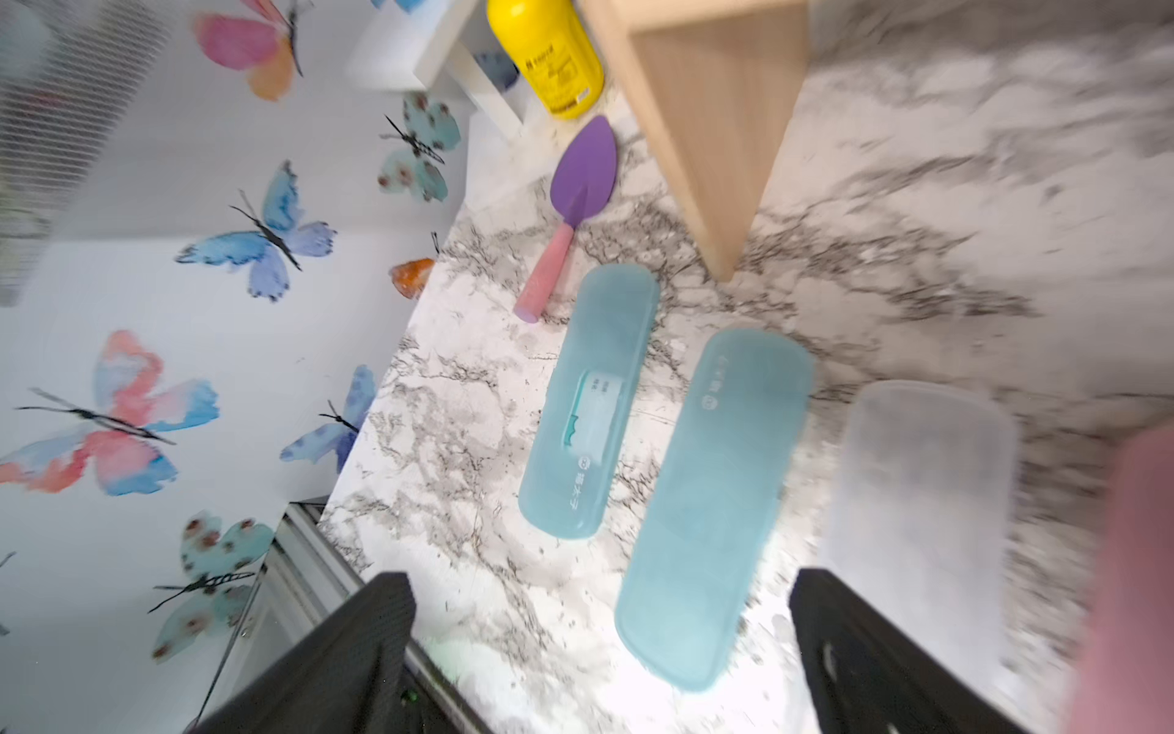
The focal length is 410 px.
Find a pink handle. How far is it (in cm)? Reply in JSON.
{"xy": [532, 301], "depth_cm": 38.1}
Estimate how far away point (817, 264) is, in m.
0.30
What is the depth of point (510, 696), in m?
0.31
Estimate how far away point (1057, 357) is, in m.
0.22
